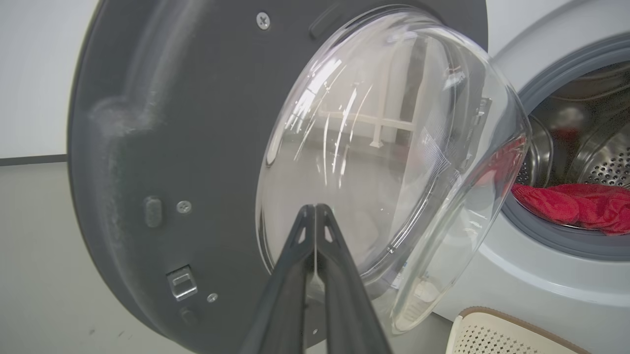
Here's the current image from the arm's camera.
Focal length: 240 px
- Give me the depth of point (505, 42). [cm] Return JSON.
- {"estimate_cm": 34.9}
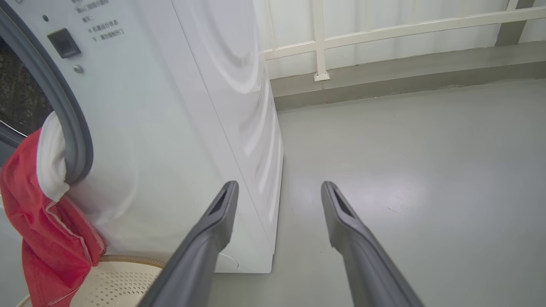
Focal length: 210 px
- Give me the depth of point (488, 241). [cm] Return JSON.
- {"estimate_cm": 42.7}
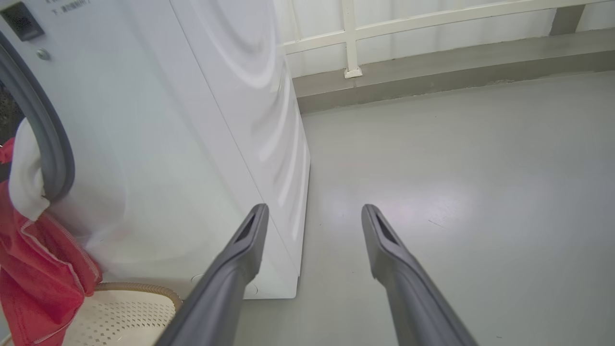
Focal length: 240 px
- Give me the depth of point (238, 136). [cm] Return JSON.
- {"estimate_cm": 27.6}
